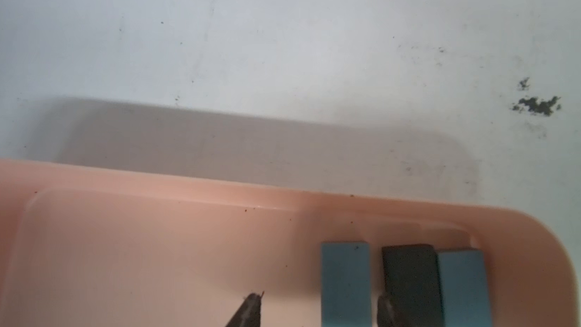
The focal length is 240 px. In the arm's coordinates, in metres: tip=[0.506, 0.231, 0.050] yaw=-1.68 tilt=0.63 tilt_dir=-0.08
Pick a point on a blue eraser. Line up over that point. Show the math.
Blue eraser: pixel (345, 294)
Going straight down, the gripper lands at: (321, 290)
Error right in the picture ≈ 0.011 m
Error up in the picture ≈ -0.001 m
Picture right, in the arm's axes = (cos(yaw), sin(yaw)) = (cos(-1.68), sin(-1.68)) = (-0.109, -0.994)
Picture up, in the arm's axes = (-sin(yaw), cos(yaw)) = (0.994, -0.109)
Move = error right × picture right + error up × picture up = 0.011 × (-0.109, -0.994) + (-0.001) × (0.994, -0.109) = (-0.002, -0.011) m
Goal = tip + move = (0.506, 0.231) + (-0.002, -0.011) = (0.504, 0.220) m
Distance to move = √((-0.002)² + (-0.011)²) = 0.011 m
Already lined up (within 0.02 m)? 0.011 < 0.02, so yes
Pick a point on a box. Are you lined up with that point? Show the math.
Box: pixel (130, 255)
Going straight down, the gripper lands at: (321, 290)
Error right in the picture ≈ -0.102 m
Error up in the picture ≈ 0.013 m
Picture right, in the arm's axes = (cos(yaw), sin(yaw)) = (cos(-1.68), sin(-1.68)) = (-0.109, -0.994)
Picture up, in the arm's axes = (-sin(yaw), cos(yaw)) = (0.994, -0.109)
Move = error right × picture right + error up × picture up = -0.102 × (-0.109, -0.994) + 0.013 × (0.994, -0.109) = (0.024, 0.100) m
Goal = tip + move = (0.506, 0.231) + (0.024, 0.100) = (0.530, 0.331) m
Distance to move = √(0.024² + 0.100²) = 0.103 m
Lined up (within 0.02 m)? 0.103 ≥ 0.02, so no
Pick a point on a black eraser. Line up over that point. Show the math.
Black eraser: pixel (410, 280)
Going straight down, the gripper lands at: (321, 290)
Error right in the picture ≈ 0.044 m
Error up in the picture ≈ 0.006 m
Picture right, in the arm's axes = (cos(yaw), sin(yaw)) = (cos(-1.68), sin(-1.68)) = (-0.109, -0.994)
Picture up, in the arm's axes = (-sin(yaw), cos(yaw)) = (0.994, -0.109)
Move = error right × picture right + error up × picture up = 0.044 × (-0.109, -0.994) + 0.006 × (0.994, -0.109) = (0.001, -0.044) m
Goal = tip + move = (0.506, 0.231) + (0.001, -0.044) = (0.507, 0.187) m
Distance to move = √(0.001² + (-0.044)²) = 0.044 m
Already lined up (within 0.02 m)? 0.044 ≥ 0.02, so no
